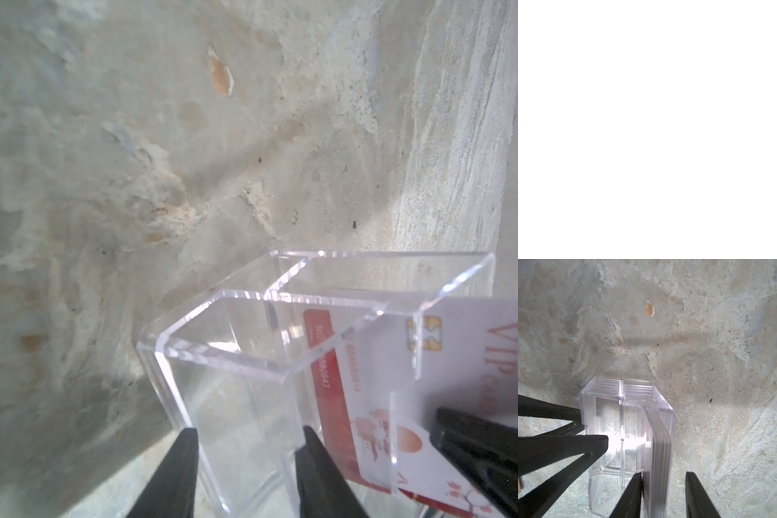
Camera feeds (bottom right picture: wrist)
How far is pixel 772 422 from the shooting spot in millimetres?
124

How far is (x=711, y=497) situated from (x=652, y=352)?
0.16 m

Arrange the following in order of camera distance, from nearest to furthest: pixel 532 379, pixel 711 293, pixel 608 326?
1. pixel 711 293
2. pixel 608 326
3. pixel 532 379

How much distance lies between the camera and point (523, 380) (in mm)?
169

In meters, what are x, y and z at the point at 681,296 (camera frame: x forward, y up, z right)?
(0.122, 0.070, 0.028)

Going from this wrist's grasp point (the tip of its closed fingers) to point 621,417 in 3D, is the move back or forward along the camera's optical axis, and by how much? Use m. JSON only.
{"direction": "forward", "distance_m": 0.064}

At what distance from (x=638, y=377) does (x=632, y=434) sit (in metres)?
0.06

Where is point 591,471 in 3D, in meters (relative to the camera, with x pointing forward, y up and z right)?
(0.171, -0.090, -0.064)

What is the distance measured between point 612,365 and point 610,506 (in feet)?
0.54

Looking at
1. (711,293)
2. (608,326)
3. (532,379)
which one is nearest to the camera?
(711,293)

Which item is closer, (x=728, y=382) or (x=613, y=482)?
(x=728, y=382)

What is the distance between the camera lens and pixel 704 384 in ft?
0.43

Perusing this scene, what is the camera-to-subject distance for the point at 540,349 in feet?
0.52

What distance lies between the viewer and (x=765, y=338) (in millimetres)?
113

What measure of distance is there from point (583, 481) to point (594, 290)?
0.636 feet

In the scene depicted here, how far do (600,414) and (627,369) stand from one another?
0.179 ft

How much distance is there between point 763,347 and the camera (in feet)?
0.38

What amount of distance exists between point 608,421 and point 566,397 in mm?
50

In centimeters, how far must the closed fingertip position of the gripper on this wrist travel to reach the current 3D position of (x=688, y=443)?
6.5

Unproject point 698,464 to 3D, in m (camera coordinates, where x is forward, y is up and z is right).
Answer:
(0.148, -0.078, 0.056)

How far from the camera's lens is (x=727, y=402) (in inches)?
5.09

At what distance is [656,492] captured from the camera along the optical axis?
73 millimetres

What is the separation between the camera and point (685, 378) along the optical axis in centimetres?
13.4

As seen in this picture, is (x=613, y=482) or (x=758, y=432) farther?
(x=613, y=482)

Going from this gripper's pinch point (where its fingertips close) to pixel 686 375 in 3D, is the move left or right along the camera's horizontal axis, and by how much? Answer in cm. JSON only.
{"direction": "right", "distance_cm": 2.7}

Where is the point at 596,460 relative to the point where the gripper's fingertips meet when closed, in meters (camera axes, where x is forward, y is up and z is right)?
(0.032, 0.001, -0.051)
